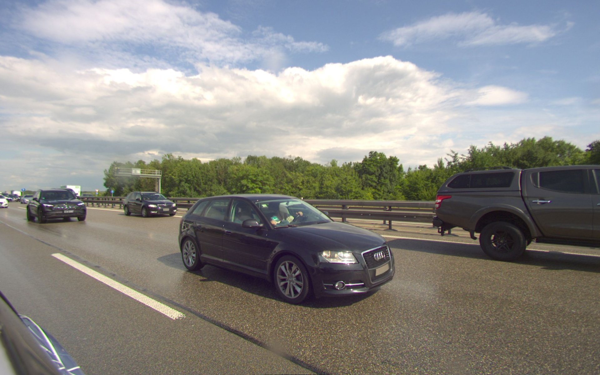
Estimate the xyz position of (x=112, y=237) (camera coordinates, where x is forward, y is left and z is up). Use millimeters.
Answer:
(10180, 5989, -1630)

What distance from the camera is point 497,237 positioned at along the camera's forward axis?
6341 millimetres

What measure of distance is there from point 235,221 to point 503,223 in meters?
5.46

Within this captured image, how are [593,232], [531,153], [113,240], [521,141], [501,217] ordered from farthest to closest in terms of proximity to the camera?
[521,141] → [531,153] → [113,240] → [501,217] → [593,232]

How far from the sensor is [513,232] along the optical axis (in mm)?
6155

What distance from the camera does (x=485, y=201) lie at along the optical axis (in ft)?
21.0

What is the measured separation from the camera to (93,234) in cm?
1098

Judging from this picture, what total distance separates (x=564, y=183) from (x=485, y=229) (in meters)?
1.53

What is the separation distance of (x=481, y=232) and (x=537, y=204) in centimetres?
112

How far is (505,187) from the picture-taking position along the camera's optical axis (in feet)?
20.6

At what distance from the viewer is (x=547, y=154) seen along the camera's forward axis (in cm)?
4630

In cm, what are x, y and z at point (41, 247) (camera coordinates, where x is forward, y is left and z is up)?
(855, 696, -163)

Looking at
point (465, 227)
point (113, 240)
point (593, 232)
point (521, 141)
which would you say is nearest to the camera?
point (593, 232)

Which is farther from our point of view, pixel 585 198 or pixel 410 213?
pixel 410 213

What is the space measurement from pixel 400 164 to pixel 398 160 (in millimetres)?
1030

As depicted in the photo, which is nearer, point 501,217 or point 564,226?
point 564,226

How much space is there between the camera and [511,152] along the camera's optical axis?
165 feet

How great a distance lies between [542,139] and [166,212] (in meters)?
67.3

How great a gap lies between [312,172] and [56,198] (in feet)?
180

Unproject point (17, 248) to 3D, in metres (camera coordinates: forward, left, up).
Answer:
(8.28, 7.36, -1.61)

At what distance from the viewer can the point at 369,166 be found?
64580 mm

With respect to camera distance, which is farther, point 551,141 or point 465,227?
point 551,141

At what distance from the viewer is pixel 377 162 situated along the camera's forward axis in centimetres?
6628
